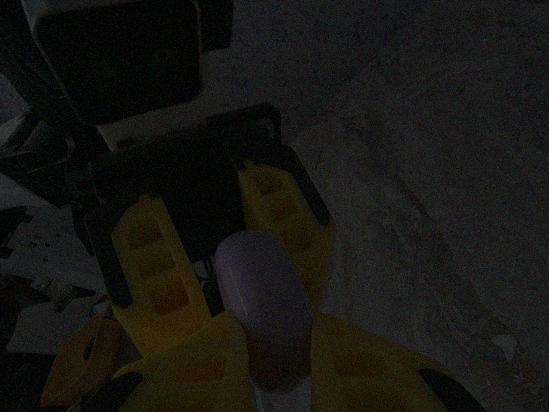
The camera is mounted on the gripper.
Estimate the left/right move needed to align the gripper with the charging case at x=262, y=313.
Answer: 0.4 cm to the left
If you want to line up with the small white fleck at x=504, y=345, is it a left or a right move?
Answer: right
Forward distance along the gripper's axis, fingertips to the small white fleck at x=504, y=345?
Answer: approximately 14.4 cm
